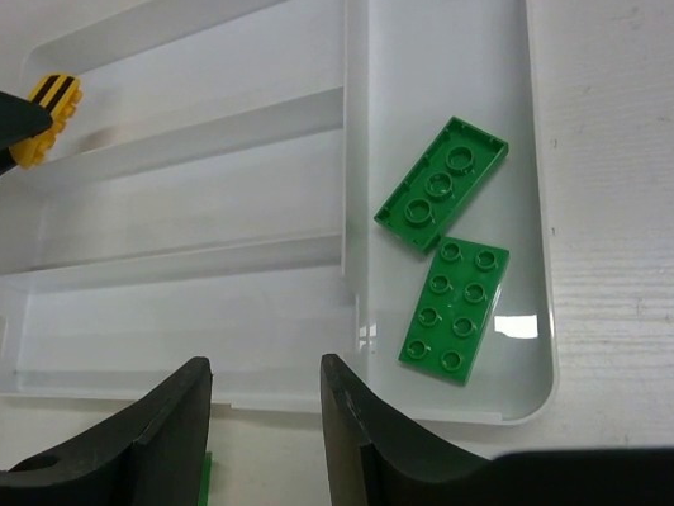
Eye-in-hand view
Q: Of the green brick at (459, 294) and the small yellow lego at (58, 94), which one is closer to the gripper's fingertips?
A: green brick
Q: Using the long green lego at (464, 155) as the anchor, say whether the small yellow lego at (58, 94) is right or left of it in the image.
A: left
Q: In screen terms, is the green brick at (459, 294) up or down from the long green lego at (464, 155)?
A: down
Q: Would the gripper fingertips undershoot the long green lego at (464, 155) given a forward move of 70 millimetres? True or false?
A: true
